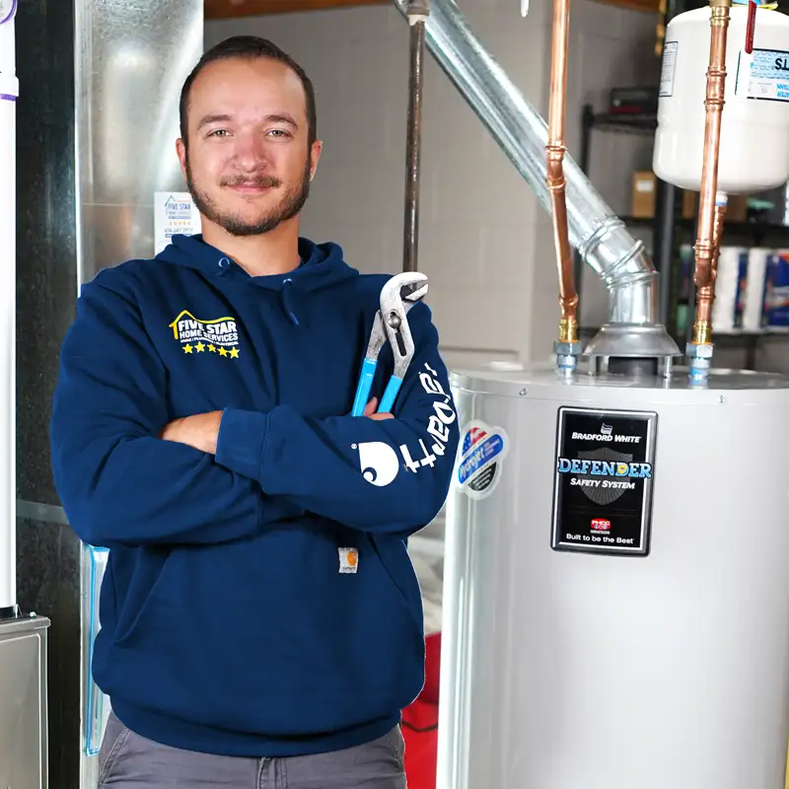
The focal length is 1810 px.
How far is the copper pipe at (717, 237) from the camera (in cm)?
271.6
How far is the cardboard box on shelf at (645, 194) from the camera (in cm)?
635.1
